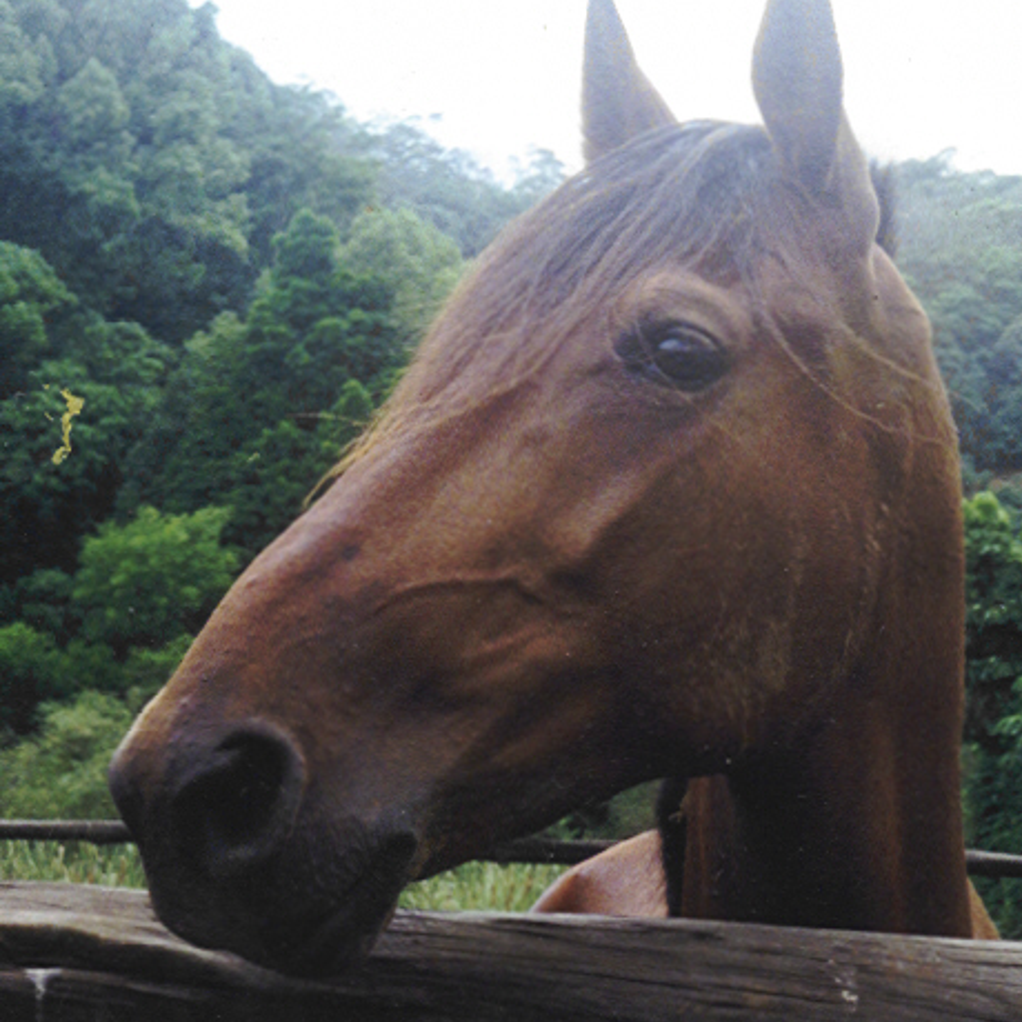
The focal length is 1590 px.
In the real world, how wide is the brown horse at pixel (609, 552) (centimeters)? ~62.0 cm.
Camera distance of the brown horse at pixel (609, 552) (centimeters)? ~98.3 cm.
